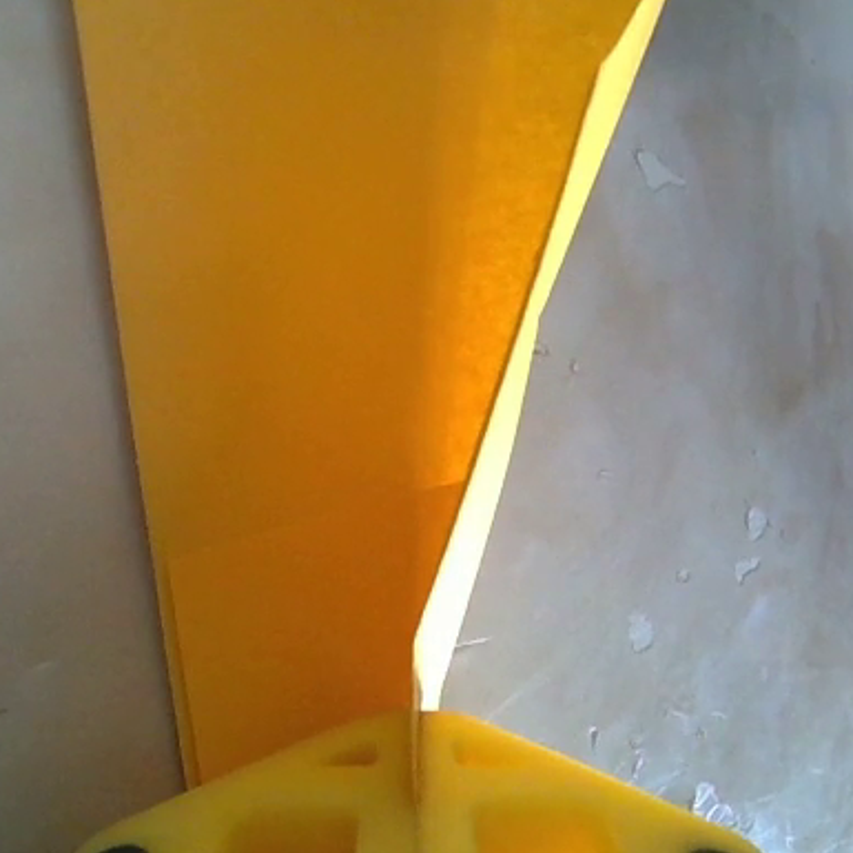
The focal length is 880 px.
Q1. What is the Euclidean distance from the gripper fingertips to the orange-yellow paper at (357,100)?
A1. 0.072 meters

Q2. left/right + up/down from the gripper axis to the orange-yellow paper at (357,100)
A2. left 0.007 meters, up 0.063 meters

